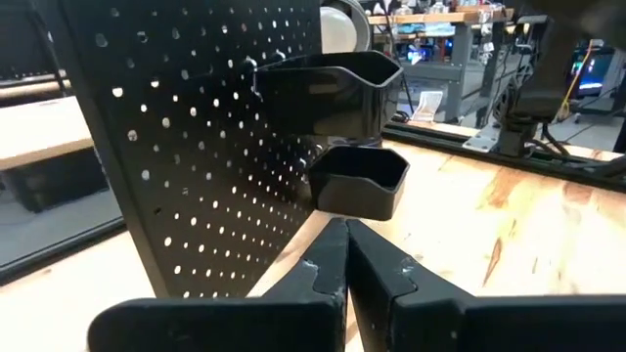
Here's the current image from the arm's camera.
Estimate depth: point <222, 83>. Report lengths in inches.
10.1 inches
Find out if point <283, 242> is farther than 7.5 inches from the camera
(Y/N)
Y
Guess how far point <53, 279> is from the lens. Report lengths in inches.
15.3 inches
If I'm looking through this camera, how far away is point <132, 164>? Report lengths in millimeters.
193 millimeters
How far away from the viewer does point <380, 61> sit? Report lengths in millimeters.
302 millimeters
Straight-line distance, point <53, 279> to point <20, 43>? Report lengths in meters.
2.296 meters
